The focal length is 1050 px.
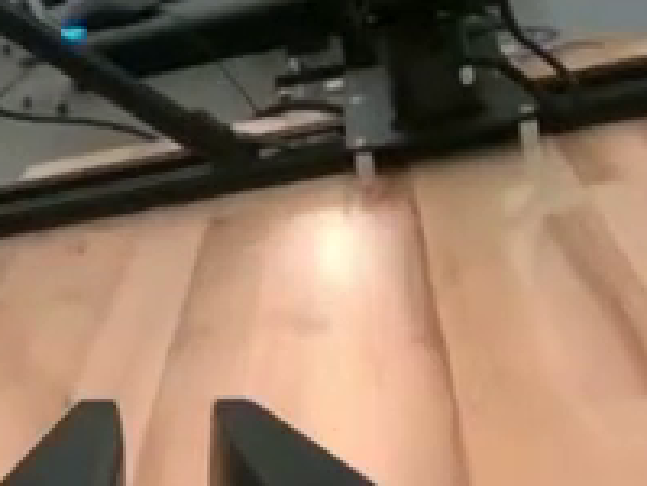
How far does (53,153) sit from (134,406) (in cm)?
44.3

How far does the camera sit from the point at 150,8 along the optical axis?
116.9cm

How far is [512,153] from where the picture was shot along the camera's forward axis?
28.88 inches

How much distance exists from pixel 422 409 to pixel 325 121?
420 mm

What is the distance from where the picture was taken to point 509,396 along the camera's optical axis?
464 millimetres

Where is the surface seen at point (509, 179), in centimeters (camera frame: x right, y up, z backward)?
(10.9, 3.8, -69.1)

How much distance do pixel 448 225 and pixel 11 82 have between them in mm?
364

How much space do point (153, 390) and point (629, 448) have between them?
0.698ft

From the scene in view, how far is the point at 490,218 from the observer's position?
25.23 inches

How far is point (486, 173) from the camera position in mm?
710

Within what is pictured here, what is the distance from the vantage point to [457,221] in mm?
645

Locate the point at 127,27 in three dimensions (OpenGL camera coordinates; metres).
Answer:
(-0.214, 0.235, -1.143)

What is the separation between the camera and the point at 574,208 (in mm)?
629

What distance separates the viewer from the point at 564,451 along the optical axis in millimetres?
422

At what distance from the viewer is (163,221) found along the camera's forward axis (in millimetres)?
739

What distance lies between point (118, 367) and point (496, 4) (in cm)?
38.0

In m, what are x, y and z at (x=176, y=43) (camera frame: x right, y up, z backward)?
(-0.161, 0.215, -1.145)

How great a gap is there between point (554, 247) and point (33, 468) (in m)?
0.524
